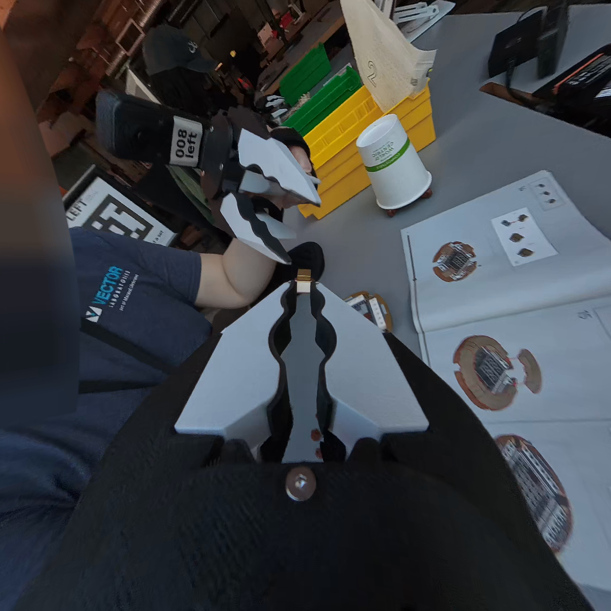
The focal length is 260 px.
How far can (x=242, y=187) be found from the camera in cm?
24.5

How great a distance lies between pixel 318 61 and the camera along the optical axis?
1.284 meters

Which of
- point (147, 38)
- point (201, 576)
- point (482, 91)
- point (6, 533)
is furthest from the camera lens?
point (147, 38)

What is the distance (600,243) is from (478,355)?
5.74 inches

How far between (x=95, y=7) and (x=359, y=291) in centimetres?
576.1

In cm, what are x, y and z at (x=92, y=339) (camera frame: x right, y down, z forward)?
(-27.6, 4.3, 33.1)

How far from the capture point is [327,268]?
1.566 ft

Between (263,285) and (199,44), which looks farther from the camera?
(199,44)

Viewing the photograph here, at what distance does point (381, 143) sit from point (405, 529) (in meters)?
0.416

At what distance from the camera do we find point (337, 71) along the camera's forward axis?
4.044 ft

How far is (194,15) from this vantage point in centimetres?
466.7

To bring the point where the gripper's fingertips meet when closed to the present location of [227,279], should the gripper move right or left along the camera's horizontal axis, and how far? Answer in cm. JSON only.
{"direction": "left", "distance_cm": 14.6}

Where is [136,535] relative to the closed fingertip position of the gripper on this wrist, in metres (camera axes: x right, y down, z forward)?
(-0.027, 0.052, -0.109)

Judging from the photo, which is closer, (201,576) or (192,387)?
(201,576)

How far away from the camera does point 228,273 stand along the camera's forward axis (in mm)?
477

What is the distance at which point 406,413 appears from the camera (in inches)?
2.65

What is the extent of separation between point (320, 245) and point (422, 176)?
0.217 meters

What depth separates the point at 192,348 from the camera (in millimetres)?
415

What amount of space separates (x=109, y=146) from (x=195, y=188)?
39.50 inches

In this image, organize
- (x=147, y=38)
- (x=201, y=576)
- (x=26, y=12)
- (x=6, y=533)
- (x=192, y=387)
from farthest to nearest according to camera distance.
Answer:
(x=26, y=12) → (x=147, y=38) → (x=6, y=533) → (x=192, y=387) → (x=201, y=576)

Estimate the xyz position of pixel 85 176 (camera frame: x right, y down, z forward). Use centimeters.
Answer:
(-66.2, -38.7, 77.0)

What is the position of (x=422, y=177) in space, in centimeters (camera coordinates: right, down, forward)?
(18.1, -19.7, 39.5)

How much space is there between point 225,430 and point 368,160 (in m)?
0.418

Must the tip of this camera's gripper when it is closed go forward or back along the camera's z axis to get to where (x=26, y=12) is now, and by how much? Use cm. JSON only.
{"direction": "forward", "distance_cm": 313.3}

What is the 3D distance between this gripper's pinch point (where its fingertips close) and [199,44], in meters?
6.976

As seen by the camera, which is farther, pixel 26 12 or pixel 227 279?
pixel 26 12

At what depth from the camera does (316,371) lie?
1.218 ft
